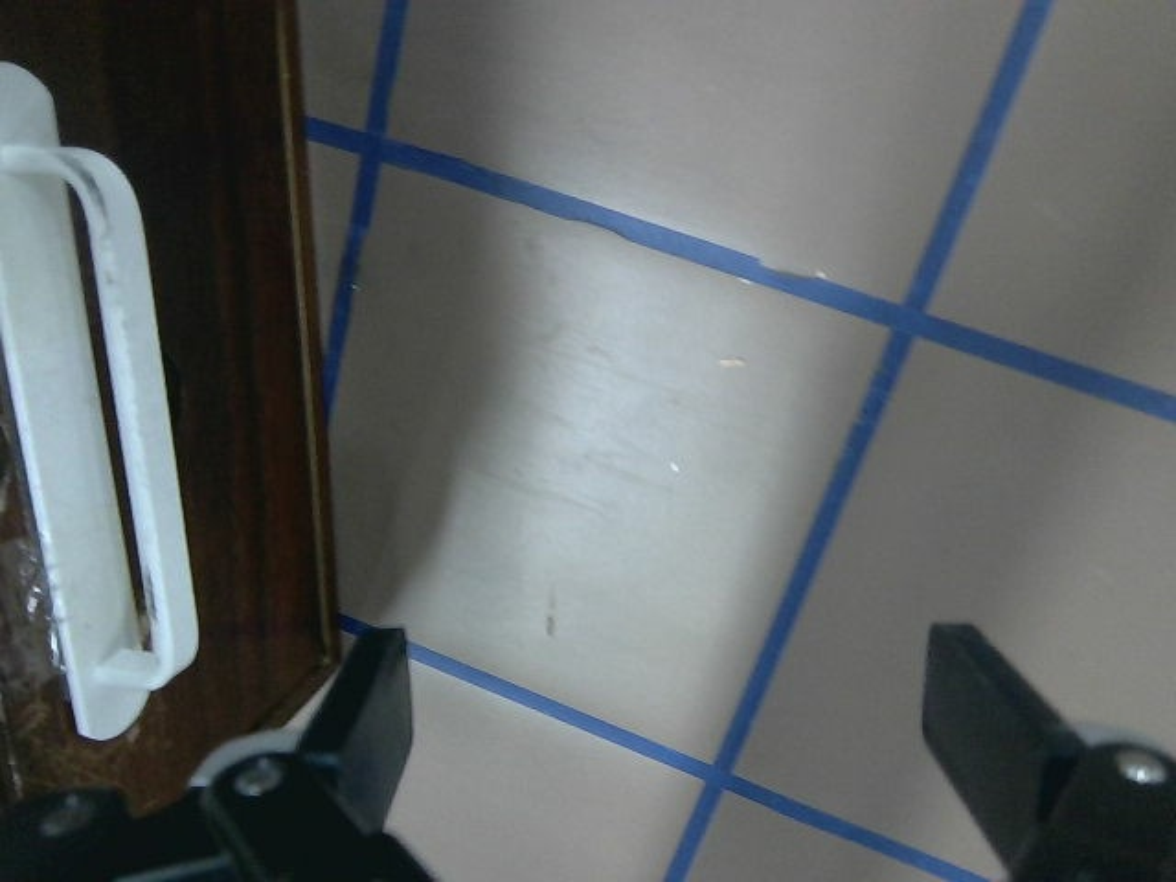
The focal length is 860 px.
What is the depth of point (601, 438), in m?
0.385
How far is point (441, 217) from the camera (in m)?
0.372
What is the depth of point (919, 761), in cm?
39.3
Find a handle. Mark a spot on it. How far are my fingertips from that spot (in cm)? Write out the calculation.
Where the fingertips would meet: at (664, 646), depth ≈ 15.9 cm
Handle: at (113, 671), depth ≈ 27.2 cm
Forward = object depth − fingertip depth = 27.2 − 15.9 = 11.3 cm
Right of the fingertips ≈ -16.7 cm
Down from the fingertips ≈ 3.6 cm
Distance = √(forward² + right² + down²) = √(11.3² + (-16.7)² + 3.6²) = 20.5 cm
